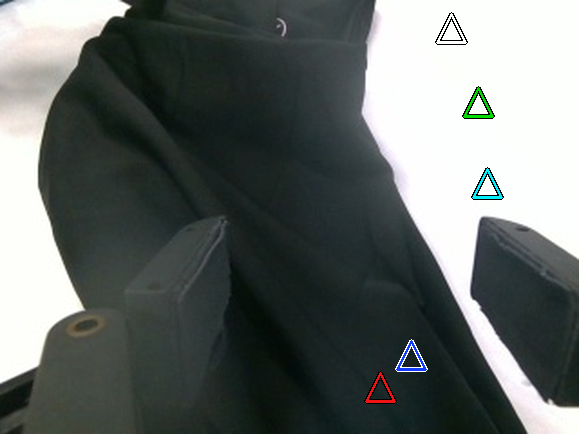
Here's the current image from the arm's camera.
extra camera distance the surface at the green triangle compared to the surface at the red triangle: 7.6 cm.
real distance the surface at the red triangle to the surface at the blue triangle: 1.6 cm.
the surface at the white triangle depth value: 25.6 cm.
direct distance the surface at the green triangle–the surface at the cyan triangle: 5.9 cm.
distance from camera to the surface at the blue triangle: 14.3 cm.
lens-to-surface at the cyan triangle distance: 18.5 cm.
